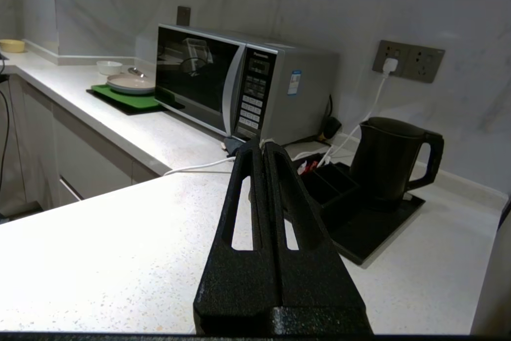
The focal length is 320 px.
Would a 3 inches slot accommodate the black kettle widthwise?
Answer: No
Guess how far the black kettle is from the lens. No need to be exact.
Answer: 27 inches
